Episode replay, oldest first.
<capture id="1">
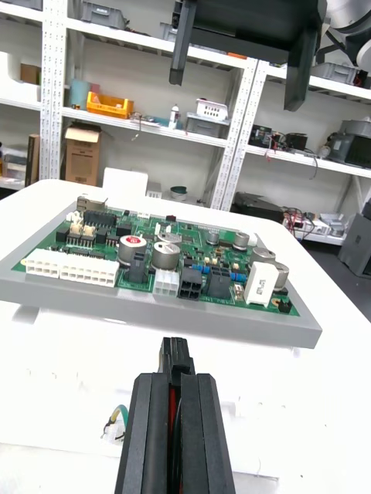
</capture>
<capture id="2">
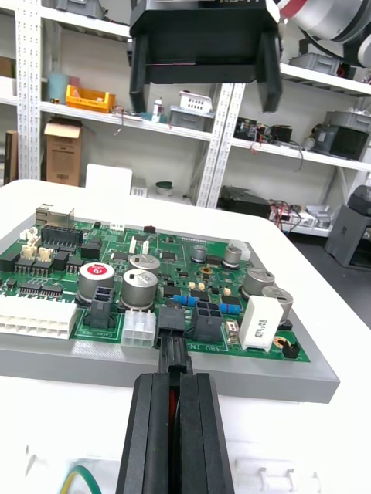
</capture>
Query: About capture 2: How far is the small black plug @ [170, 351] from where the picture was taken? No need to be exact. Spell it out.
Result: Five inches.
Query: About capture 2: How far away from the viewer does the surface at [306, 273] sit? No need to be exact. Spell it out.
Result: Twenty-four inches.
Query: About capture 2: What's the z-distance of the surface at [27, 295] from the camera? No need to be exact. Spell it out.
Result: Six inches.
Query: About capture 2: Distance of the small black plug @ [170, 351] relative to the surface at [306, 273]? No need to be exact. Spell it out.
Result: Twenty-two inches.
